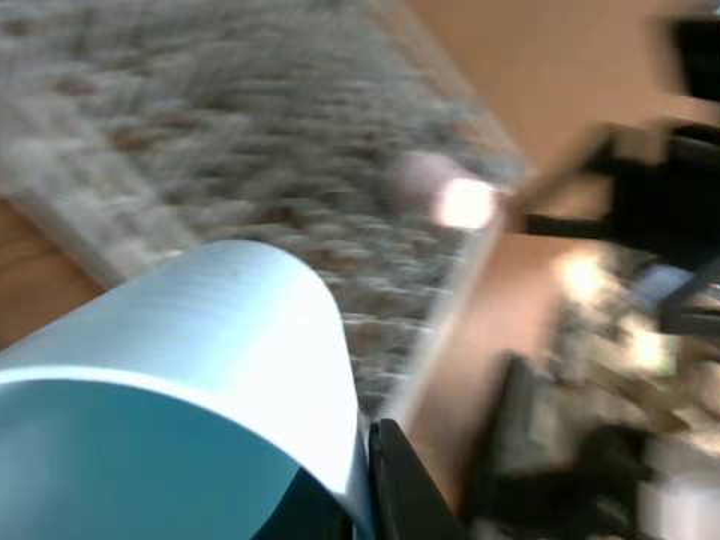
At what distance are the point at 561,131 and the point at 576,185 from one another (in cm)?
56.7

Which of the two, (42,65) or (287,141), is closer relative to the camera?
(42,65)

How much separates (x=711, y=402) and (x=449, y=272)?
1.48m

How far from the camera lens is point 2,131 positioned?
0.900 feet

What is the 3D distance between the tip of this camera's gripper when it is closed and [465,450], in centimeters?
44.9

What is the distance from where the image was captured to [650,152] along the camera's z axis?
0.837 feet

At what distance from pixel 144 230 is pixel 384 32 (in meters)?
0.47

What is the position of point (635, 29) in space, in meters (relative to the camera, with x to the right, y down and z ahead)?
(0.383, -0.335, 0.671)

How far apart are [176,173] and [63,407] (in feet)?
1.07

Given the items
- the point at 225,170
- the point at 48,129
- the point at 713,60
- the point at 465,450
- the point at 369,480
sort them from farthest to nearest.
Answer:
the point at 465,450, the point at 225,170, the point at 48,129, the point at 713,60, the point at 369,480

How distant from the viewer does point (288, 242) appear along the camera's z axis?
17.46 inches

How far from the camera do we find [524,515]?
1.382ft

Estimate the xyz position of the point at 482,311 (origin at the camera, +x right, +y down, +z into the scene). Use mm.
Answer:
(161, 54, 641)

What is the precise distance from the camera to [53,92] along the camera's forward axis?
0.35m

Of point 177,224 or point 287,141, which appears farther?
point 287,141

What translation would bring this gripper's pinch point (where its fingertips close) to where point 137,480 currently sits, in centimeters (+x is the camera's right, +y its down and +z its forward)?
(-4.8, 1.2, 1.0)

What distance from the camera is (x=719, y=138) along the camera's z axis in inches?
8.95

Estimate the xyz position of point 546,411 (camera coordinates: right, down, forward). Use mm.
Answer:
(228, 173, 592)

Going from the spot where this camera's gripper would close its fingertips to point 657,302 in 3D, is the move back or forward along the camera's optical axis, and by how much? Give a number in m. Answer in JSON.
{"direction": "forward", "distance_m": 0.093}

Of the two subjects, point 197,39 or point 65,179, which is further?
point 197,39

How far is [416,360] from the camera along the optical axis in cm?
47.7

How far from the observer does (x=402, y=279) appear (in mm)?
519

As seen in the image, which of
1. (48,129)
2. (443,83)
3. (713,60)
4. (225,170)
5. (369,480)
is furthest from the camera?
(443,83)

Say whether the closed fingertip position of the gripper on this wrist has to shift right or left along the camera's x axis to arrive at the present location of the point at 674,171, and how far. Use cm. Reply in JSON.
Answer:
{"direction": "right", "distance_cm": 15.8}

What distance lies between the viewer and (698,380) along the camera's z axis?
5.266 feet

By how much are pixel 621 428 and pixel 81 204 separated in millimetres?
440

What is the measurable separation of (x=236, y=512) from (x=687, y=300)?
0.18 m
